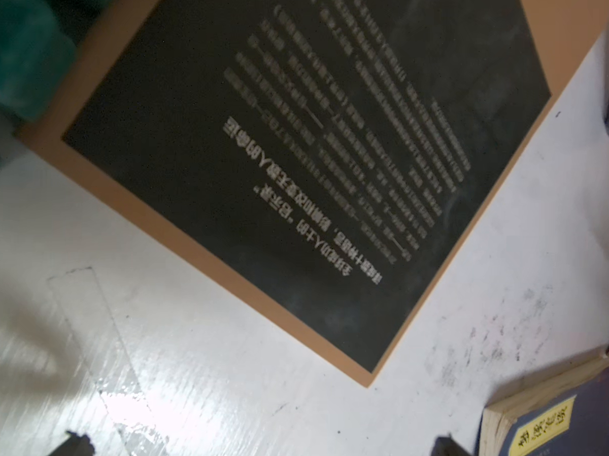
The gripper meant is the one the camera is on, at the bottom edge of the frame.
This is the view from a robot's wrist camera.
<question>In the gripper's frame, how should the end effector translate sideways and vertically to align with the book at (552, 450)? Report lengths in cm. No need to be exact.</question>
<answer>right: 23 cm, down: 16 cm</answer>
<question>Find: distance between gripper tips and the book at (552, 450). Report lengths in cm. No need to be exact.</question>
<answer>30 cm</answer>
